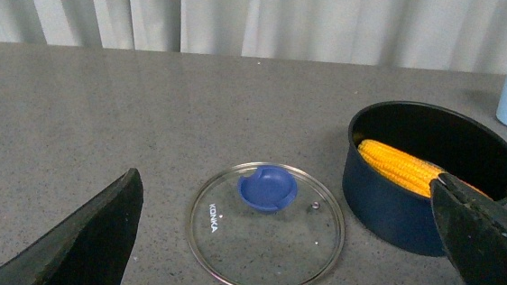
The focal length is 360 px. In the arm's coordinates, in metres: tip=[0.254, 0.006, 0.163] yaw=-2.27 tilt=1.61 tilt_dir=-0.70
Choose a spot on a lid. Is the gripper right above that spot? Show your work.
Lid: pixel (265, 226)
Going straight down, the gripper lands: below the image
Offset right in the image ≈ 0.014 m
Offset up in the image ≈ 0.199 m
Image right, in the arm's axes = (cos(yaw), sin(yaw)) = (cos(-2.27), sin(-2.27)) = (-0.644, -0.765)
Image up, in the arm's axes = (-sin(yaw), cos(yaw)) = (0.765, -0.644)
Move = offset right × image right + offset up × image up = 0.014 × (-0.644, -0.765) + 0.199 × (0.765, -0.644) = (0.143, -0.139) m
Goal = tip + move = (0.254, 0.006) + (0.143, -0.139) = (0.397, -0.133) m
Length of the move = √(0.143² + (-0.139)²) = 0.199 m
Lined up (within 0.02 m)? 0.199 ≥ 0.02, so no
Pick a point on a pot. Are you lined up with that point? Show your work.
Pot: pixel (395, 197)
Going straight down, the gripper lands: below the image
Offset right in the image ≈ 0.131 m
Offset up in the image ≈ 0.174 m
Image right, in the arm's axes = (cos(yaw), sin(yaw)) = (cos(-2.27), sin(-2.27)) = (-0.644, -0.765)
Image up, in the arm's axes = (-sin(yaw), cos(yaw)) = (0.765, -0.644)
Move = offset right × image right + offset up × image up = 0.131 × (-0.644, -0.765) + 0.174 × (0.765, -0.644) = (0.049, -0.212) m
Goal = tip + move = (0.254, 0.006) + (0.049, -0.212) = (0.303, -0.206) m
Length of the move = √(0.049² + (-0.212)²) = 0.218 m
Lined up (within 0.02 m)? 0.218 ≥ 0.02, so no
